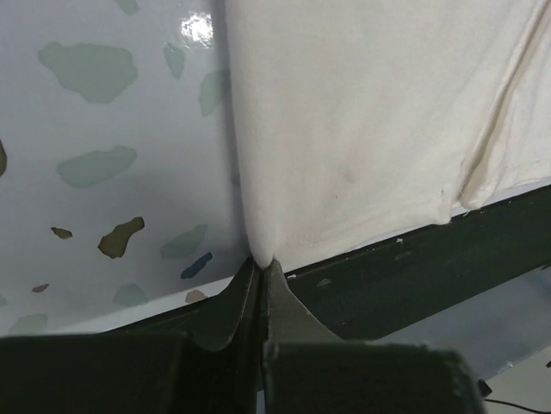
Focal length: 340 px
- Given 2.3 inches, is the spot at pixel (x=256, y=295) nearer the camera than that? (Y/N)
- N
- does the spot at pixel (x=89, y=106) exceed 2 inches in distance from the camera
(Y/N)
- Y
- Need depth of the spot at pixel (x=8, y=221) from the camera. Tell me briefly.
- Approximately 3.7 inches.
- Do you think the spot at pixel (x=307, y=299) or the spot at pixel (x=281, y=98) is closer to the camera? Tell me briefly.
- The spot at pixel (x=281, y=98), by the look of it.
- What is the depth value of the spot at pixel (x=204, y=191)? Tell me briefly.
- Around 4.6 inches.
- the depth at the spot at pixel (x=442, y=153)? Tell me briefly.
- The spot at pixel (x=442, y=153) sits about 6.2 inches away.
